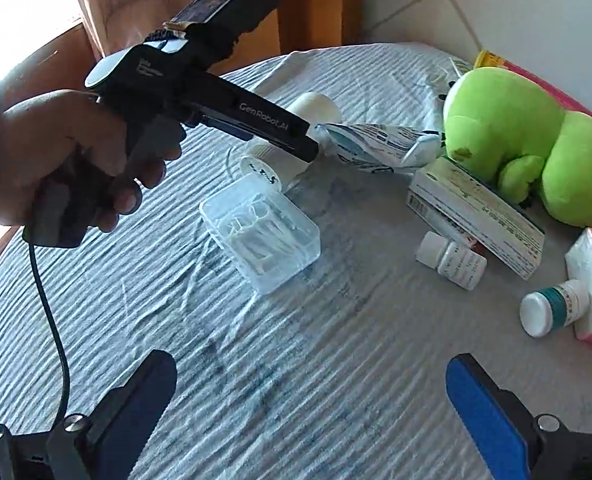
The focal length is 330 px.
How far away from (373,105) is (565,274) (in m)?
0.282

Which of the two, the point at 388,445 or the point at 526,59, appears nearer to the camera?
the point at 388,445

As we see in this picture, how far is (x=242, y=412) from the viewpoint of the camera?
188 millimetres

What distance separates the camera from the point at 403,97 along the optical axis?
1.224 ft

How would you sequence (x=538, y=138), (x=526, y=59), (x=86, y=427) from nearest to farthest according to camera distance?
(x=86, y=427)
(x=538, y=138)
(x=526, y=59)

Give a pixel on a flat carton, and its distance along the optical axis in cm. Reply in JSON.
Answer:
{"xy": [473, 209], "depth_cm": 21.9}

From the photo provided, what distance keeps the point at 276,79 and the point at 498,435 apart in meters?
0.439

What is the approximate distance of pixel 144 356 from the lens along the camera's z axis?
0.693ft

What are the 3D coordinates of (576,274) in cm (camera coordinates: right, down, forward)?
(24.6, 2.6, 20.7)

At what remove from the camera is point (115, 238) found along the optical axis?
0.900 feet

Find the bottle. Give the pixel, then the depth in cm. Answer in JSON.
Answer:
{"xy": [317, 106], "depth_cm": 27.7}

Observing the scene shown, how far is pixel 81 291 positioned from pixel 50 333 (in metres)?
0.052

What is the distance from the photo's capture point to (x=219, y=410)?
0.620 ft

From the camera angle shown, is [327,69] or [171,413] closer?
[171,413]

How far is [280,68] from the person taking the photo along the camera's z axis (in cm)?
41.2

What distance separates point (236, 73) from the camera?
1.400 feet

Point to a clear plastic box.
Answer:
(261, 232)

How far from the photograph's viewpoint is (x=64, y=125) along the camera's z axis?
13.2 cm

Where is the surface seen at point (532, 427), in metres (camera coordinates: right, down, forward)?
(0.064, 0.050, 0.060)

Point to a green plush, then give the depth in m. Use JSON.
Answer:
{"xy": [521, 135], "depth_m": 0.228}

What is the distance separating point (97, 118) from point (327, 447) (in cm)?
23.1
